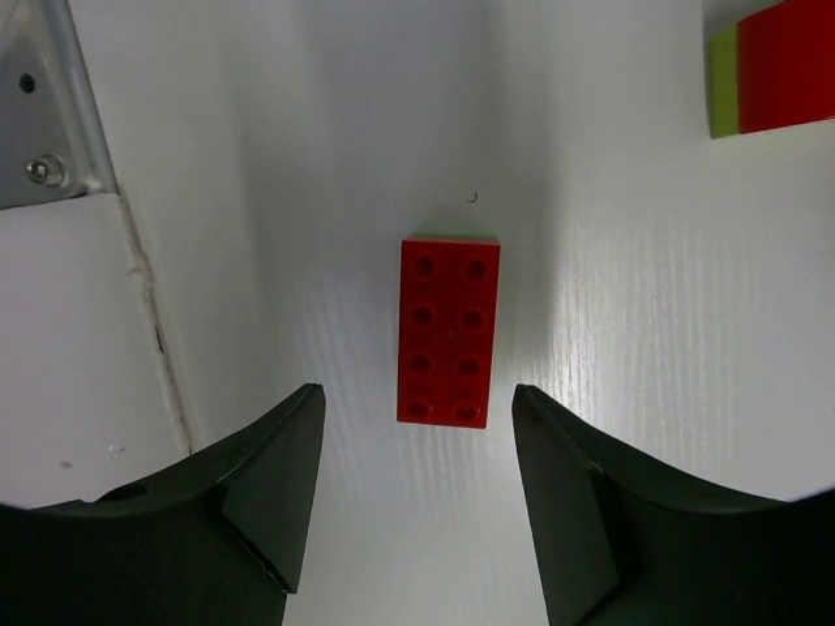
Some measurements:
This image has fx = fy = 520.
Someone sees this photo reflected in a mirror. Which half, right or left, should they look at to find the part of the metal base plate @ (x=39, y=104)?
right

Which edge of the photo, right or left, is the metal base plate @ (x=39, y=104) farther from?
right

